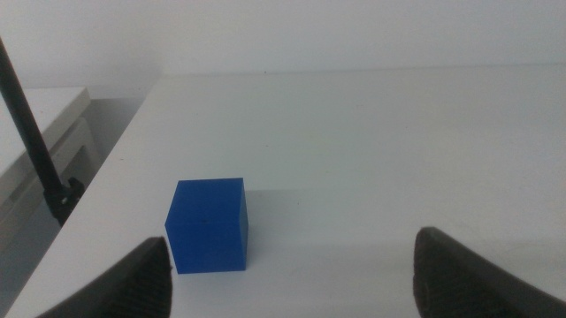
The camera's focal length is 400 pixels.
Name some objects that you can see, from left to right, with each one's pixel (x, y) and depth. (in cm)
black metal pole: [61, 200]; 44.9 cm
blue cube: [206, 223]; 26.8 cm

